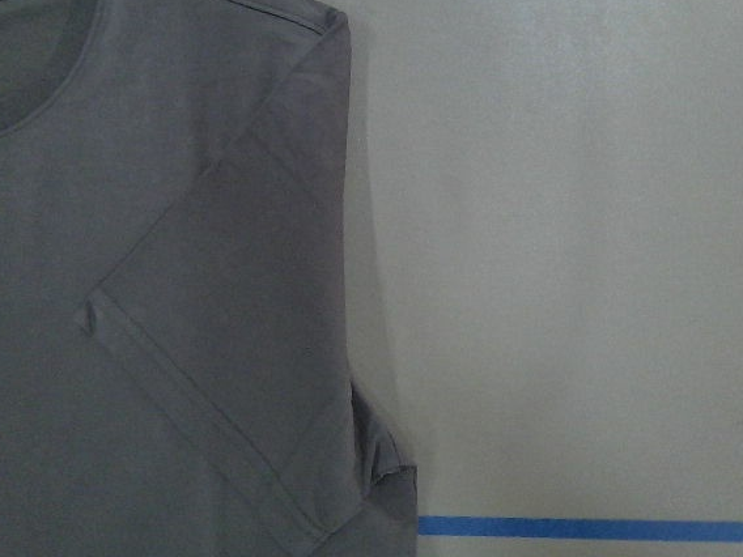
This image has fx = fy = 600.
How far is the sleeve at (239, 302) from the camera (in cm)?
32.8
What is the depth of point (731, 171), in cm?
28.7
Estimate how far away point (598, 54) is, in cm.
29.5
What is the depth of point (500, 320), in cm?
30.0
